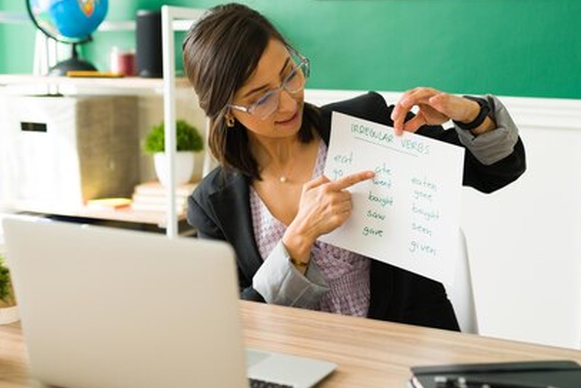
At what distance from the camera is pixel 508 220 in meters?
2.44

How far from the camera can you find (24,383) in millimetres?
1051

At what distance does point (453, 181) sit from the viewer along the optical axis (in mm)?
1255

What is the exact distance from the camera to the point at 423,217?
4.21 ft

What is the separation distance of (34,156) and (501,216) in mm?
1577

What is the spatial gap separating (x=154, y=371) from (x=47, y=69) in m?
2.43

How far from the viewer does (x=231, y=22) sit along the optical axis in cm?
152

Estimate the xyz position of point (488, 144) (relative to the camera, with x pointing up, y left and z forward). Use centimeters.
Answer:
(9, -37, 151)

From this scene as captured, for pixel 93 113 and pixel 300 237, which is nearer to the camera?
pixel 300 237

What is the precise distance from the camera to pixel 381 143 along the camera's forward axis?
134cm

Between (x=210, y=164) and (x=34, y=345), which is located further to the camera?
(x=210, y=164)

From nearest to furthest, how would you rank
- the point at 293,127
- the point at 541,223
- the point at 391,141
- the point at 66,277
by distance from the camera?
the point at 66,277, the point at 391,141, the point at 293,127, the point at 541,223

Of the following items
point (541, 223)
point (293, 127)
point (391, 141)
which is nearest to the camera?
point (391, 141)

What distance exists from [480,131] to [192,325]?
2.72 feet

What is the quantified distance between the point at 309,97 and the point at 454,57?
513 mm

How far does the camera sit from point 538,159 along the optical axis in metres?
2.37

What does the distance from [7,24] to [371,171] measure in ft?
7.79

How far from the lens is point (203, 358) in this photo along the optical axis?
2.85 feet

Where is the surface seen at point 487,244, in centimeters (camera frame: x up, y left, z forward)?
(-16, -61, 248)

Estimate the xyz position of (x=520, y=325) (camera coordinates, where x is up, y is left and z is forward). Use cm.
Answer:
(-41, -71, 247)

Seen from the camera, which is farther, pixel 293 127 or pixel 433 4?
pixel 433 4

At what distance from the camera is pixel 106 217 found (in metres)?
2.70

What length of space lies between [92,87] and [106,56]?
13 cm
